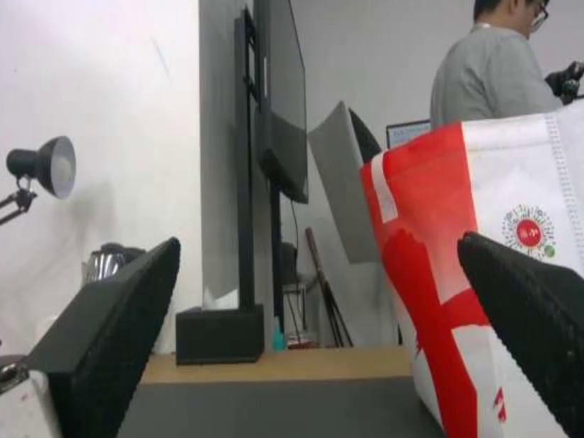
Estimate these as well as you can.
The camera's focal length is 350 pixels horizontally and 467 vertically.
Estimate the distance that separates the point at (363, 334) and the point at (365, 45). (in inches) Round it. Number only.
85
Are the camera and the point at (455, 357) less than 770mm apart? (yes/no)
Yes
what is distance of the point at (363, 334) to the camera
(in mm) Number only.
3500
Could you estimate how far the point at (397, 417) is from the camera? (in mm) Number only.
509
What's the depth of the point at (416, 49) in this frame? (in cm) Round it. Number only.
323
